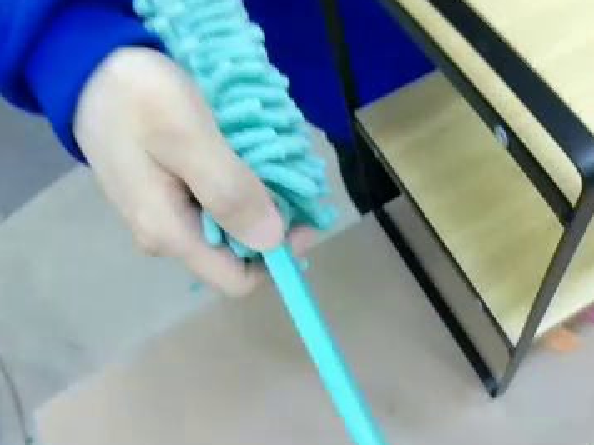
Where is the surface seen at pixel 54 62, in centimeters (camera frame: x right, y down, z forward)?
(-11.5, -7.7, 26.6)

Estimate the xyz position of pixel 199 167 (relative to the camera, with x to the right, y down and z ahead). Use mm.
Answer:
(-36, -21, 224)

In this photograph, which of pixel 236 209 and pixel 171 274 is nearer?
pixel 236 209

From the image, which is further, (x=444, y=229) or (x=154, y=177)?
(x=444, y=229)

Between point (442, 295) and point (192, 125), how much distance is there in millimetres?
343

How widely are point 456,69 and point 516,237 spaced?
0.18 metres

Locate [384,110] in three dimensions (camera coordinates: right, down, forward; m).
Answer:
(0.059, -0.078, 0.415)

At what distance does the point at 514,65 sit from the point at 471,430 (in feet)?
1.20

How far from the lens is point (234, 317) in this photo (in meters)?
0.55

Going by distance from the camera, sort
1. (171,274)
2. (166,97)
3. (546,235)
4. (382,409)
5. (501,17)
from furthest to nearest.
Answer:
(171,274)
(382,409)
(546,235)
(166,97)
(501,17)

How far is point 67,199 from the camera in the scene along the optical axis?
1.90 meters

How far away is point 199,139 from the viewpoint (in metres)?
0.23

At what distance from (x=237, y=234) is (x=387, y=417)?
1.006 ft

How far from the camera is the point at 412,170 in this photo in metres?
0.39

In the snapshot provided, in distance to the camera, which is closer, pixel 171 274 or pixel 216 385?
pixel 216 385

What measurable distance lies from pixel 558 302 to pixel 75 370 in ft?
5.12

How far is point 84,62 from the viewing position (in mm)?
255

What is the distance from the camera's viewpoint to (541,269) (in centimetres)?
34.1

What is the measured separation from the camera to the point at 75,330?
66.26 inches

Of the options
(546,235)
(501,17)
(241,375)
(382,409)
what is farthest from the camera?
(241,375)

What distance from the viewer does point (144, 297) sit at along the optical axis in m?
1.68

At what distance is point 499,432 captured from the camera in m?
0.45

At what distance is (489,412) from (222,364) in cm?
23.7
